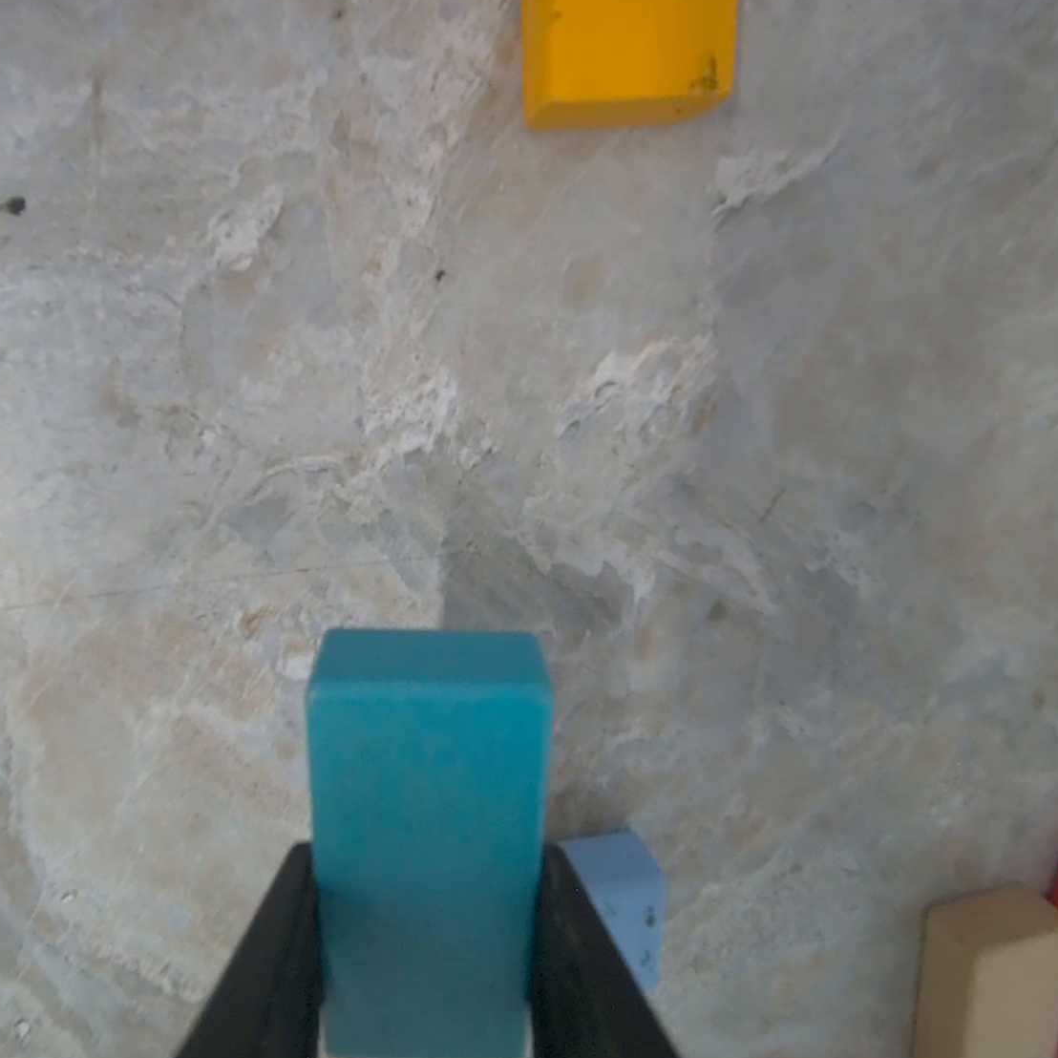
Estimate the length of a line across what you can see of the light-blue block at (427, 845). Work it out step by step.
True size ~ 2.9 cm
Endpoints: (313, 843), (542, 848)
Apparent size = sqrt((542 - 313)**2 + (848 - 843)**2) = 229 px
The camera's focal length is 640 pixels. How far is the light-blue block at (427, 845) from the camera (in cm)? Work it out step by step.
Depth = focal length * true size / apparent size = 640 * 2.9 / 229 = 8.1 cm
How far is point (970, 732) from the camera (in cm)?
15.8
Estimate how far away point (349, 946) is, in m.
0.085
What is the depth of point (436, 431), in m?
0.119
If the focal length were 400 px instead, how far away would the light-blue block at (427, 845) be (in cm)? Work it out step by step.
Depth = focal length * true size / apparent size = 400 * 2.9 / 229 = 5.1 cm
